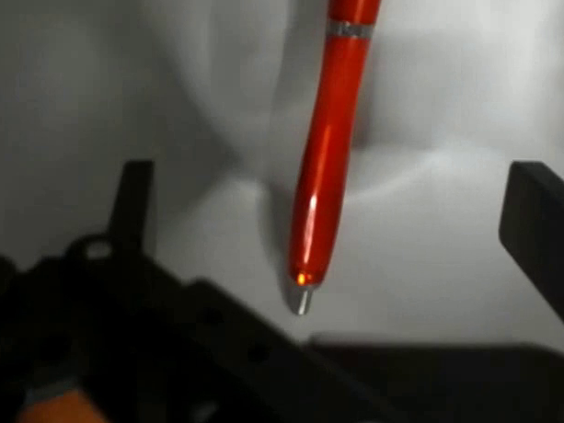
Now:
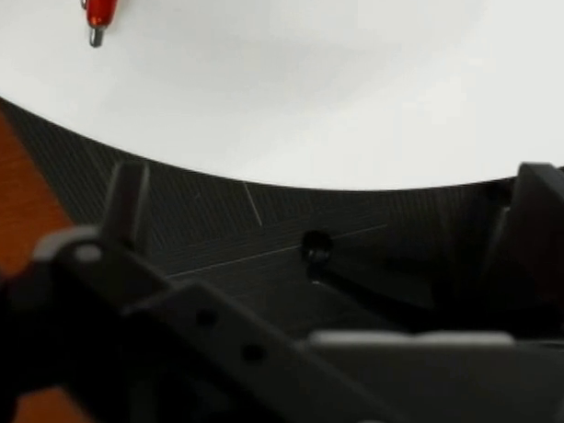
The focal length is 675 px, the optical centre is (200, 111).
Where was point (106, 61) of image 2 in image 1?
out of view
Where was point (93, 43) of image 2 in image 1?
out of view
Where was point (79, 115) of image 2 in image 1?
out of view
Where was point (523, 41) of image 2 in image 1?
out of view
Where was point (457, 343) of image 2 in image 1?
on the gripper
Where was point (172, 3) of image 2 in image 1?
out of view
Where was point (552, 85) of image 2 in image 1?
out of view
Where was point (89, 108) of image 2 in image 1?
out of view
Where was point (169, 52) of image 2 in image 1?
out of view
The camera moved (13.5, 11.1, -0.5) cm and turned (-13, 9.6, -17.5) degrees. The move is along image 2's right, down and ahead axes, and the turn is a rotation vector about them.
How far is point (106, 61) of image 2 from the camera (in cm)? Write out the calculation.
Match in image 1: out of view, so can't triangulate
Estimated depth: about 30.0 cm
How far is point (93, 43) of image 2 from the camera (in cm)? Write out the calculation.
Match in image 1: out of view, so can't triangulate
Estimated depth: about 29.3 cm
